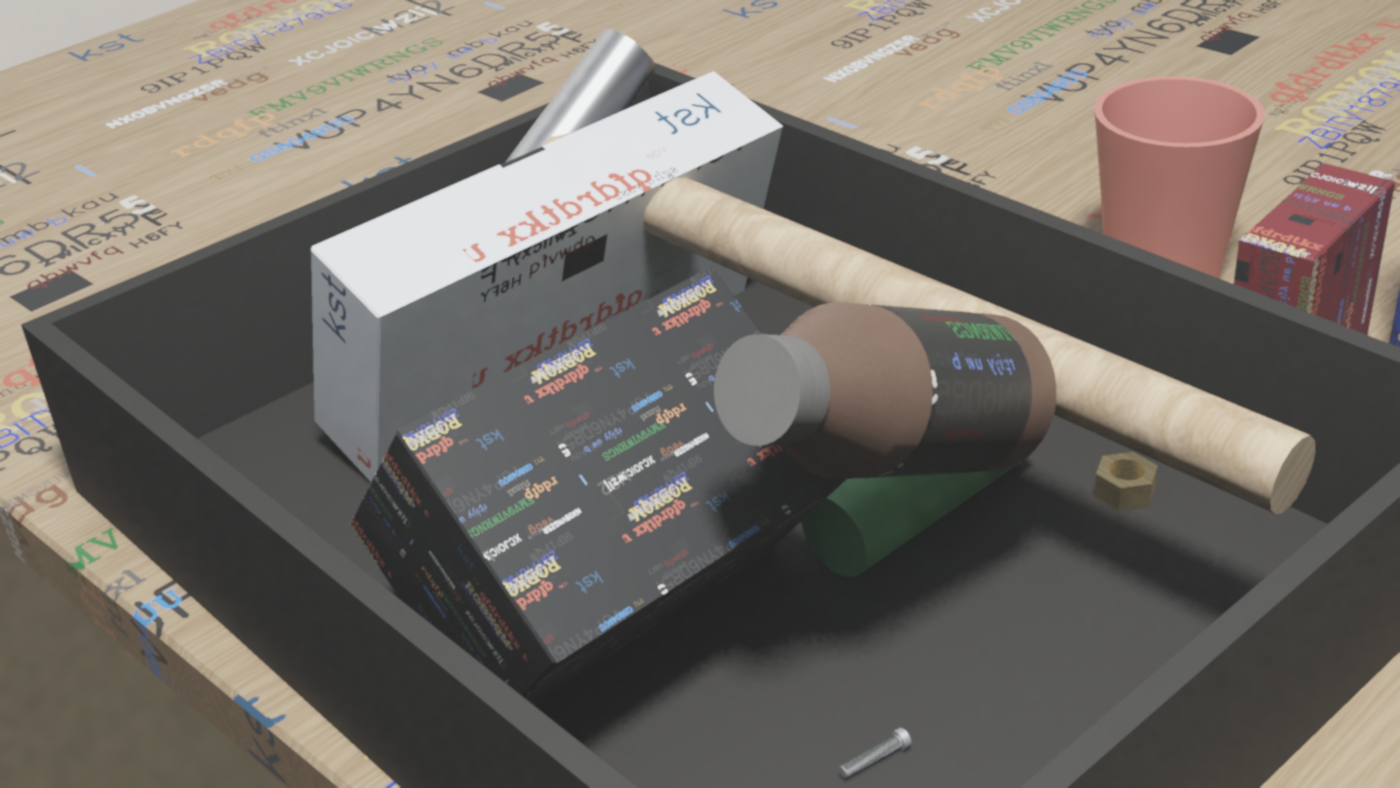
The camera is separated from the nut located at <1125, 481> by 601 mm.
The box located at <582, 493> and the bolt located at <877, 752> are 116 mm apart.
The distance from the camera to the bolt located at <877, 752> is 510 mm.
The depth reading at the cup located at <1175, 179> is 680 mm.
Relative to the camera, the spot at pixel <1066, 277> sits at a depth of 632 mm.
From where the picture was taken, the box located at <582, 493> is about 501 mm away.
